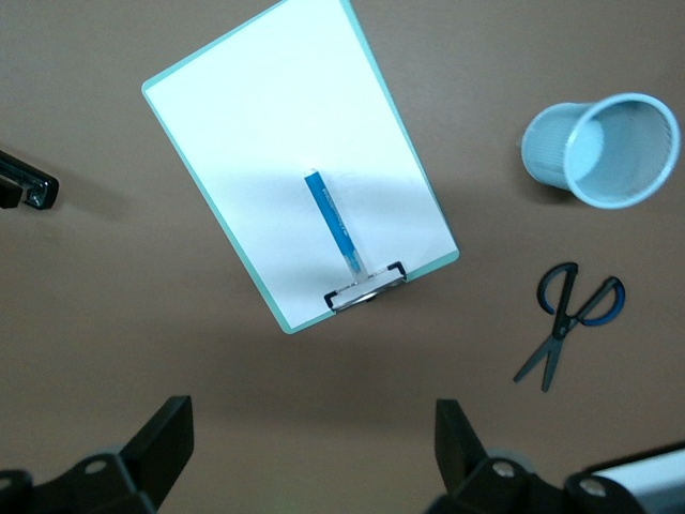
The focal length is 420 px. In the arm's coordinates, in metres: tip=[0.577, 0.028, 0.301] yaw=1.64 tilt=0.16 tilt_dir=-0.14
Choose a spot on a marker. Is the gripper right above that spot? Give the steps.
Marker: pixel (334, 223)
Where the gripper would land: (340, 243)
Gap right in the image ~ -0.006 m
Gap up in the image ~ 0.021 m
Image right, in the arm's axes = (cos(yaw), sin(yaw)) = (cos(1.64), sin(1.64)) = (-0.069, 0.998)
Image up, in the arm's axes = (-sin(yaw), cos(yaw)) = (-0.998, -0.069)
Move = gap right * image right + gap up * image up = -0.006 * (-0.069, 0.998) + 0.021 * (-0.998, -0.069) = (-0.021, -0.007) m
New position = tip + move = (0.577, 0.028) + (-0.021, -0.007) = (0.556, 0.021) m
Distance to move = sqrt((-0.021)**2 + (-0.007)**2) = 0.022 m
Lined up (within 0.02 m)? 0.022 >= 0.02, so no
